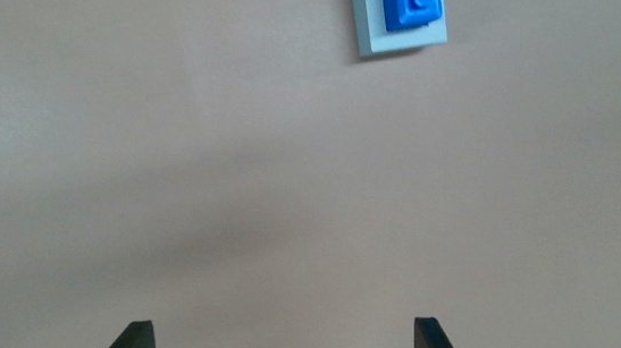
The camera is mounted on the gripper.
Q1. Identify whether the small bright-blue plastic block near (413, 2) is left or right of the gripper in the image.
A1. right

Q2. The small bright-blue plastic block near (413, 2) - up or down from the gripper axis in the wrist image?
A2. up

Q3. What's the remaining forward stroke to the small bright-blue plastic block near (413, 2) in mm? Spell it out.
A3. three hundred twenty-nine millimetres

